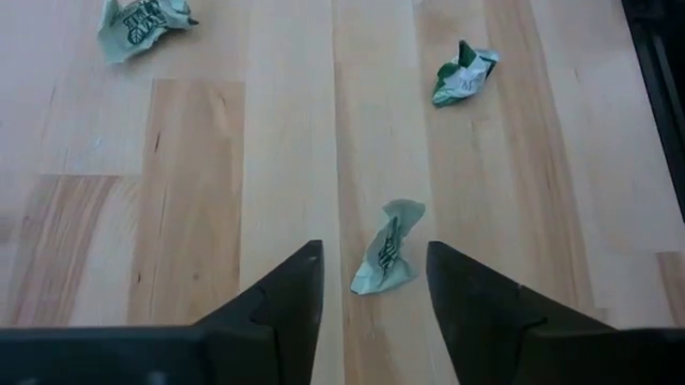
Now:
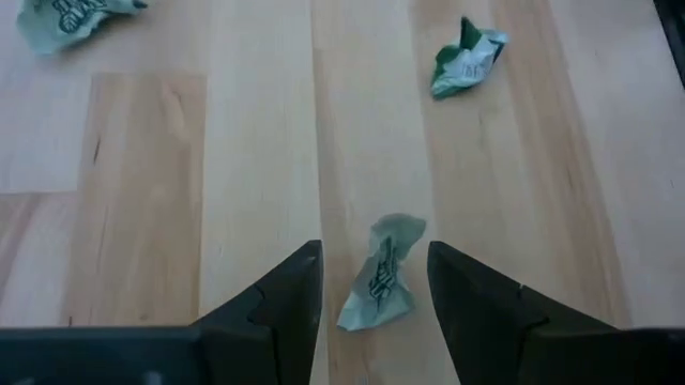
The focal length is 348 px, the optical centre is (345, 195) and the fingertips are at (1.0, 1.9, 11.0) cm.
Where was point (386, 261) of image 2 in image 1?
[392, 237]
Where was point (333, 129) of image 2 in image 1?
[350, 131]
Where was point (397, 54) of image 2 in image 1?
[405, 67]
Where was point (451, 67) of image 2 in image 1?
[449, 81]
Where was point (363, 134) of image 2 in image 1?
[374, 135]
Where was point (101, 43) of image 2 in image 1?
[160, 53]
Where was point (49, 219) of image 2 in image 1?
[121, 197]
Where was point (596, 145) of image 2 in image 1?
[572, 151]
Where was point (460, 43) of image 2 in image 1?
[458, 61]
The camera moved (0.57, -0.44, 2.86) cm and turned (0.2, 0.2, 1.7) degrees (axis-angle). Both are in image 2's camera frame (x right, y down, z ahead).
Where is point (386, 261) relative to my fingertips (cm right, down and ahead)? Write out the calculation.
Match in image 1: (392, 237)
Lens distortion: small
Corrected for the turn = (392, 237) rotated by (-0.2, -0.2, -1.7) degrees = (392, 237)
Parallax in y = 237 - 261 = -24 px
Pixels from centre = 237 - 195 = 42 px
Depth = (focal length × move down - pixels from centre × move ahead) / parallax = (348 × (-0.44) - 42 × 2.86) / (-24) = (-153.12 - 120.12) / (-24) = -273.24 / (-24) = 11.4 cm
Right of the camera = (x - centre x) × depth / focal length = (386 - 345) × 11.4 / 348 = 1.3 cm
Down from the camera = (y - centre y) × depth / focal length = (261 - 195) × 11.4 / 348 = 2.2 cm
From the fingertips = (right, down, depth) - fingertips = (1.3, 2.2, 11.4) - (1.0, 1.9, 11.0) = (0.3, 0.3, 0.4) cm
Between the fingers? yes
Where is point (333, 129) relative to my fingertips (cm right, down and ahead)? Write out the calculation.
Match in image 1: (350, 131)
Lens distortion: small
Corrected for the turn = (350, 131) rotated by (-0.2, -0.2, -1.7) degrees = (347, 132)
Parallax in x = 347 - 333 = 14 px
Pixels from centre = 347 - 345 = 2 px
Depth = (focal length × move right - pixels from centre × move ahead) / parallax = (348 × 0.57 - 2 × 2.86) / 14 = (198.36 - 5.72) / 14 = 192.64 / 14 = 13.8 cm
Right of the camera = (x - centre x) × depth / focal length = (333 - 345) × 13.8 / 348 = -0.5 cm
Down from the camera = (y - centre y) × depth / focal length = (129 - 195) × 13.8 / 348 = -2.6 cm
From the fingertips = (right, down, depth) - fingertips = (-0.5, -2.6, 13.8) - (1.0, 1.9, 11.0) = (-1.5, -4.5, 2.8) cm
Between the fingers? no
